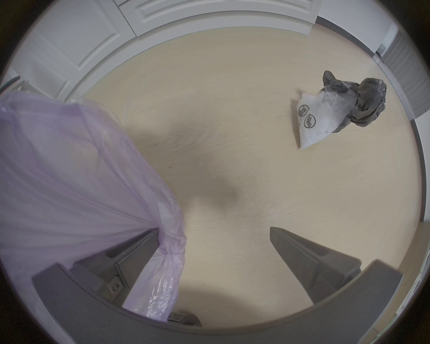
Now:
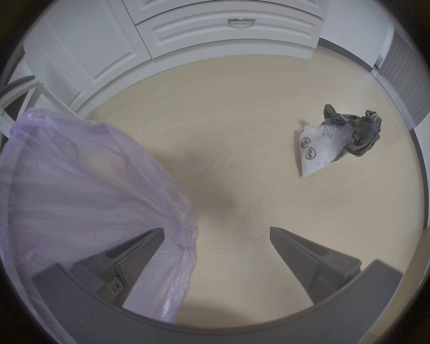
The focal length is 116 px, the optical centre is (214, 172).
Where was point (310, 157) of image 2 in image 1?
[309, 126]
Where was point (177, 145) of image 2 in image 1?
[162, 119]
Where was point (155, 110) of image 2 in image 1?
[139, 87]
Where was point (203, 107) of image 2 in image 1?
[189, 78]
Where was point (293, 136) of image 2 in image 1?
[289, 105]
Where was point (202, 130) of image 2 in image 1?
[188, 101]
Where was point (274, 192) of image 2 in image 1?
[269, 165]
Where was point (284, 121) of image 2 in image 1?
[279, 89]
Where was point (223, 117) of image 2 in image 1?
[211, 86]
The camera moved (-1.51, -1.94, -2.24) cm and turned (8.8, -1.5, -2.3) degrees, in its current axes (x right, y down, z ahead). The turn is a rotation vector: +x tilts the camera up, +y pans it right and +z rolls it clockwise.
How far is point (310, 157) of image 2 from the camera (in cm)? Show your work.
Match in image 1: (309, 126)
Lens distortion: too large to triangulate
Depth by eye ≈ 18.7 cm
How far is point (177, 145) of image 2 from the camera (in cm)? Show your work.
Match in image 1: (162, 119)
Lens distortion: too large to triangulate
Depth by eye ≈ 27.4 cm
